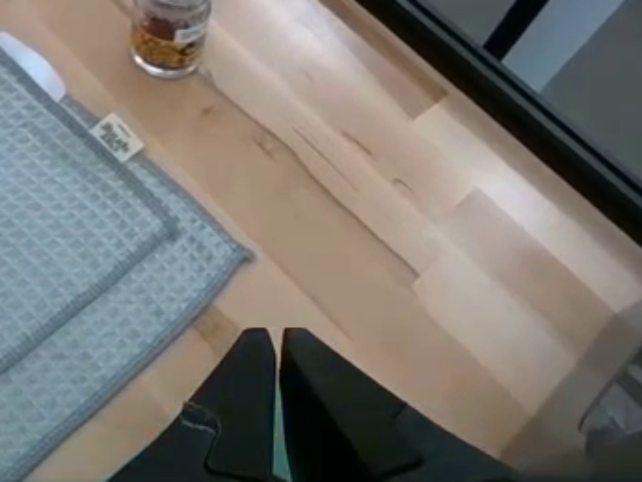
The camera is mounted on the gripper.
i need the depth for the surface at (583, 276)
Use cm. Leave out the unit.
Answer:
35.8
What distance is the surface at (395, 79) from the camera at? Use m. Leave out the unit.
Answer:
0.391
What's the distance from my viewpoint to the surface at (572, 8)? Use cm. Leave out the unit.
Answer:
128.4
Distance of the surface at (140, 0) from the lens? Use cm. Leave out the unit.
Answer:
30.5
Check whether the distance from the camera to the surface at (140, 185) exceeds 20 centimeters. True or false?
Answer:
True
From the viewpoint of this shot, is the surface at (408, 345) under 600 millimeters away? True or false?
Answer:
True
